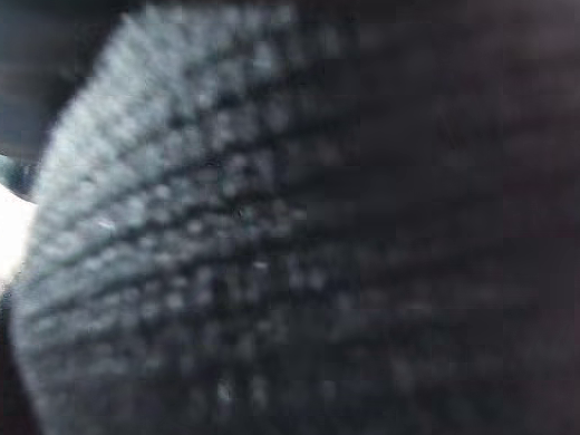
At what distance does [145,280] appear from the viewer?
67 millimetres

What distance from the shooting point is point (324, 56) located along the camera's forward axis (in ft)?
0.23

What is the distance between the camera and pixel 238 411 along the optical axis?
0.07m

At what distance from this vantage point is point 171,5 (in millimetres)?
76

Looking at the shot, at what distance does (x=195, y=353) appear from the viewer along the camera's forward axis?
2.79 inches

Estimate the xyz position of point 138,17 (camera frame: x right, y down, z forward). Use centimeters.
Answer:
(-2.2, -2.9, 5.3)

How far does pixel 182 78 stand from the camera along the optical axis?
7.4cm

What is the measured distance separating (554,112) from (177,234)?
0.07 m

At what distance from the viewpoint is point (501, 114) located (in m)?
0.06

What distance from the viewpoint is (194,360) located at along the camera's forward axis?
0.231ft

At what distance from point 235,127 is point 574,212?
0.06 metres

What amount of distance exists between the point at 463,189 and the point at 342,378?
3.8cm

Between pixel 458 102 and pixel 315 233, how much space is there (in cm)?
3.5

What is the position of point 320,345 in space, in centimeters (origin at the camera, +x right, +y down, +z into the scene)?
(0.6, 2.3, 6.2)

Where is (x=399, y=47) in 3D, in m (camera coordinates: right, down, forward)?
(0.020, -0.031, 0.069)

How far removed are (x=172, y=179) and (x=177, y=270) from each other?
0.02 meters

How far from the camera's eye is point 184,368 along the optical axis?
70 millimetres
